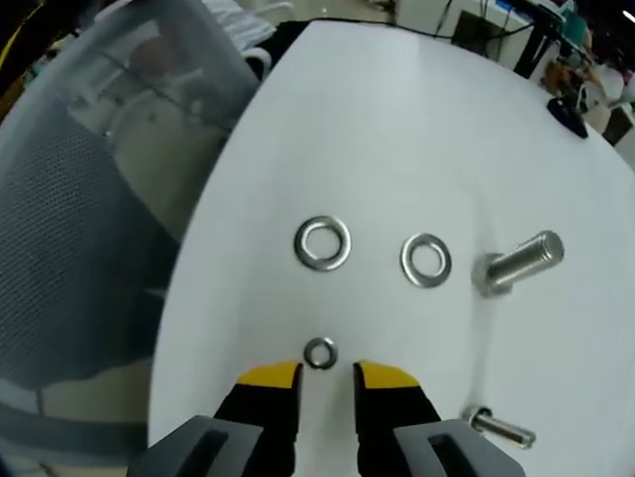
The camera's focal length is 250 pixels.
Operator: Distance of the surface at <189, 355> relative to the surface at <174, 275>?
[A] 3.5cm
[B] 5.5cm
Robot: [B] 5.5cm
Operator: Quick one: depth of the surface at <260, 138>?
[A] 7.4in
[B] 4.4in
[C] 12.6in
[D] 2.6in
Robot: [A] 7.4in
